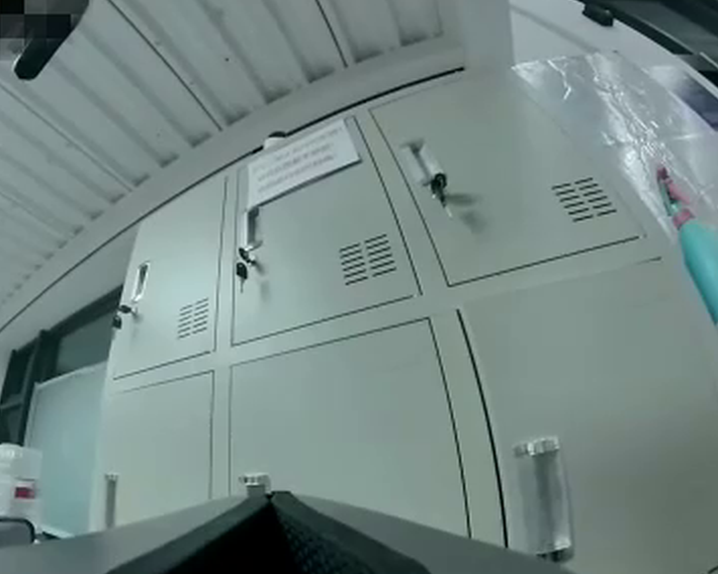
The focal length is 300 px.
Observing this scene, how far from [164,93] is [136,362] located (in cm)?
147.9

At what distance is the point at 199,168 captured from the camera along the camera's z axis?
57.23 inches

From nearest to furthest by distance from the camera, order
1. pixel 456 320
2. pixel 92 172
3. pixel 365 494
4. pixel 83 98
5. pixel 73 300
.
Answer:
pixel 365 494 → pixel 456 320 → pixel 83 98 → pixel 92 172 → pixel 73 300

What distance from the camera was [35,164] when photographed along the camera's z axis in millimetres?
1139

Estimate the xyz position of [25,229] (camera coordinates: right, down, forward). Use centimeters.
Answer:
(-231.5, -55.7, 138.9)

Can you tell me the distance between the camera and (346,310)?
0.375m

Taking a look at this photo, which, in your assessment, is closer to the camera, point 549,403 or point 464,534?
point 464,534

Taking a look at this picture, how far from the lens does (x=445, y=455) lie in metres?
0.267

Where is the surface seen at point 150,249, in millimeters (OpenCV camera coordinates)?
(-456, -101, 584)

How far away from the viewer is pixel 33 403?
5.154ft

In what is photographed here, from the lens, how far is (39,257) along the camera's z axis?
1.622 meters

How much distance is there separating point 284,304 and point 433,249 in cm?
20.3

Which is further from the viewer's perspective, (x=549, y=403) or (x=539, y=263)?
(x=539, y=263)

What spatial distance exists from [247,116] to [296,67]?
1.160 feet

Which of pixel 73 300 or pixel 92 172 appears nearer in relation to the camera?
pixel 92 172

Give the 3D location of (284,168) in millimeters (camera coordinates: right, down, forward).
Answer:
(-131, -226, 558)

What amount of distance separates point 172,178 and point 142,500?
168.5cm

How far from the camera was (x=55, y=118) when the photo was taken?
3.394ft

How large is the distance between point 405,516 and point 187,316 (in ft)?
1.392

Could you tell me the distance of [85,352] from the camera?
1697 millimetres

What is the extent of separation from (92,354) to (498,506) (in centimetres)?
254.1

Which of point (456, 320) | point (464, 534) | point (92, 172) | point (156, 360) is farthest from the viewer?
point (92, 172)

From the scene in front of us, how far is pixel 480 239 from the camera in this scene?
0.378 meters
